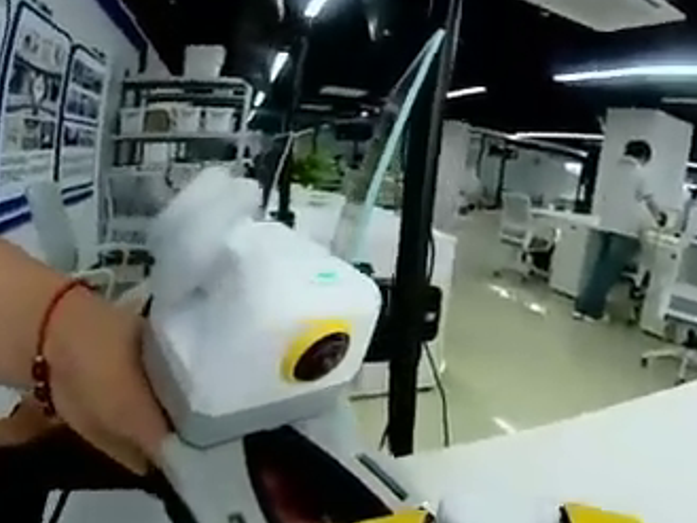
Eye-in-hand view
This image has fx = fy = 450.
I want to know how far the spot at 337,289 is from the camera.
From the lens, the spot at 337,289 is about 0.133 meters away.

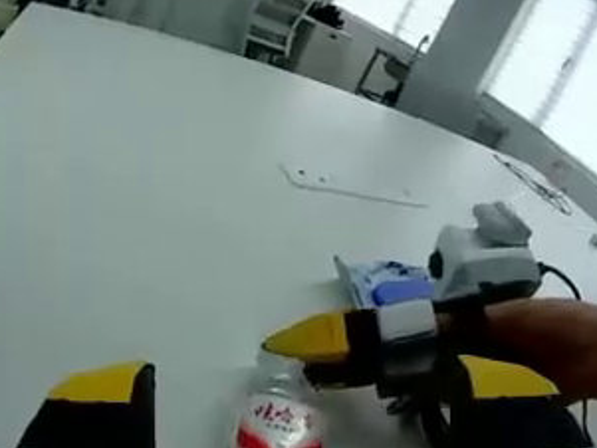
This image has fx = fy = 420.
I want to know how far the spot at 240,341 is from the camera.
From the lens, the spot at 240,341 is about 0.310 meters away.

